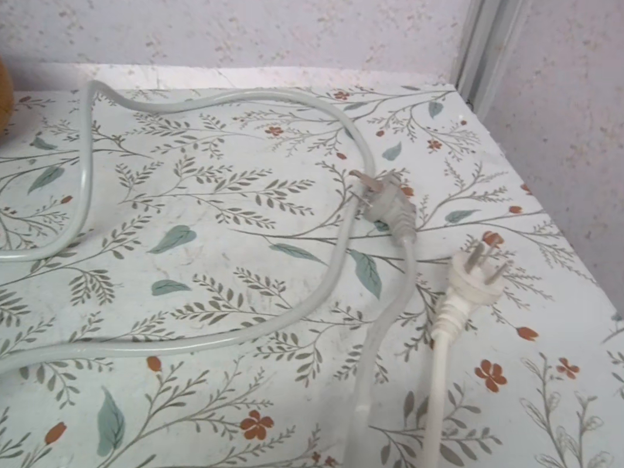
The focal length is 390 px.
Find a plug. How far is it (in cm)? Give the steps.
Pixel: (479, 282)
Endpoints: (448, 285), (496, 300)
Size in pixels = sqrt((496 - 448)^2 + (300 - 285)^2) = 50 px
Real size: about 2.6 cm
Distance = focal length * real size / size in pixels = 390 * 2.6 / 50 = 20.3 cm
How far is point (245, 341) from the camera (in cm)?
21.7
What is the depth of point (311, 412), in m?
0.20
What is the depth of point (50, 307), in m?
0.23
